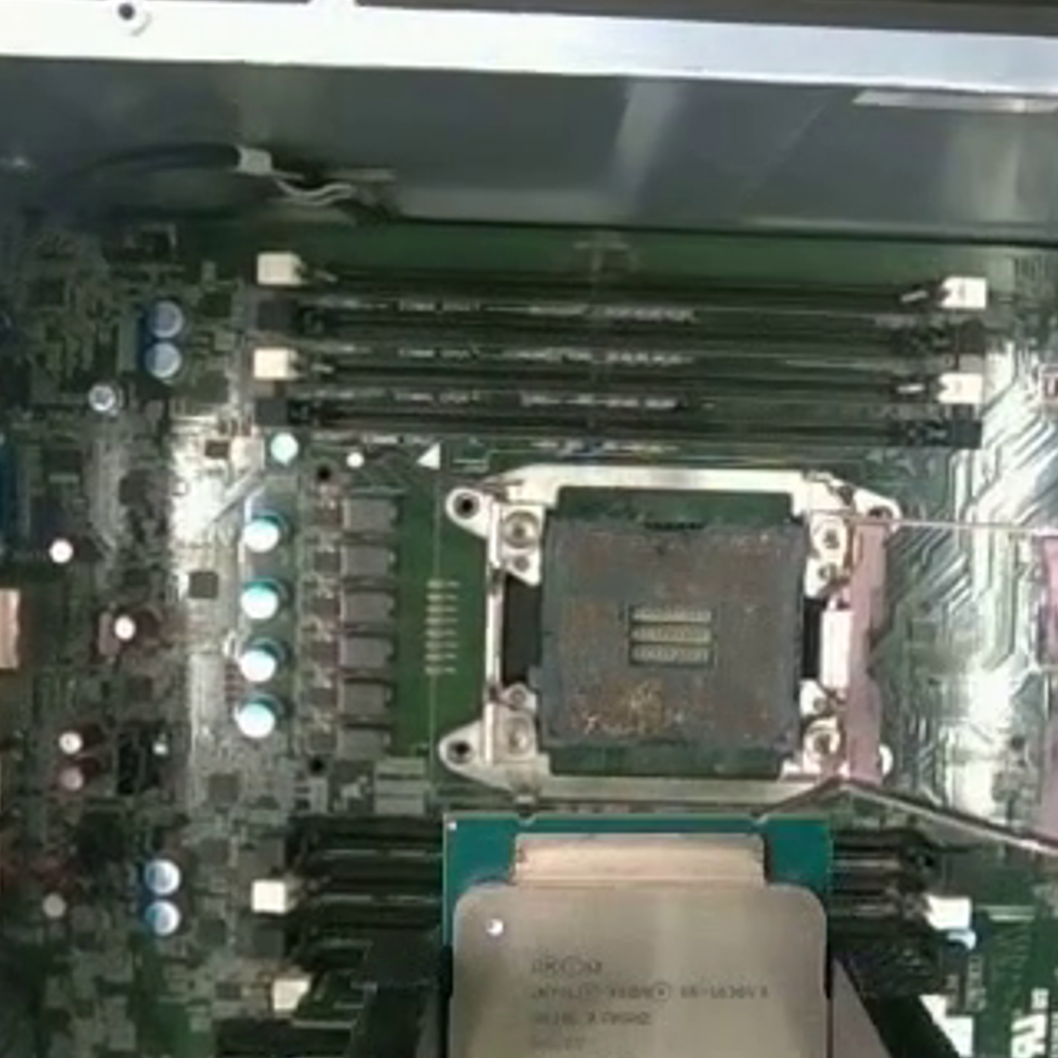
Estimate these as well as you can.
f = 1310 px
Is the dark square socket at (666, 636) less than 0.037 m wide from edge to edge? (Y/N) N
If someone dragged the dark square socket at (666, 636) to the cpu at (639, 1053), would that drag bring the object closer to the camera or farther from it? Closer
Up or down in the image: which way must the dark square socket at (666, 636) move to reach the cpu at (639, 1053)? Down
